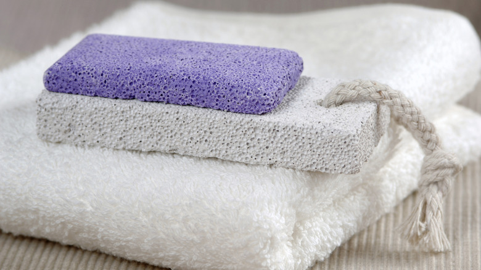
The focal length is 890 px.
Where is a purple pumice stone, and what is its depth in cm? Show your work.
Pixel: (177, 73)
Endpoints: (47, 69), (297, 78)
Size in the image = √((297 - 47)² + (78 - 69)²) = 250 px
Physical size ≈ 8.8 cm
Distance = focal length · physical size / size in the image = 890 · 8.8 / 250 = 31.3 cm
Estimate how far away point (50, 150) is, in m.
0.322
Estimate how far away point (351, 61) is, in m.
0.391
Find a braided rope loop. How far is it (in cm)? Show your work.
Pixel: (432, 161)
Endpoints: (373, 81), (449, 248)
Size in the image = √((449 - 373)² + (248 - 81)²) = 183 px
Physical size ≈ 6.6 cm
Distance = focal length · physical size / size in the image = 890 · 6.6 / 183 = 32.1 cm
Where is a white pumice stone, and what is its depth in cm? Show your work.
Pixel: (224, 130)
Endpoints: (39, 121), (382, 133)
Size in the image = √((382 - 39)² + (133 - 121)²) = 343 px
Physical size ≈ 11.8 cm
Distance = focal length · physical size / size in the image = 890 · 11.8 / 343 = 30.6 cm
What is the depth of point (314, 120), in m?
0.296
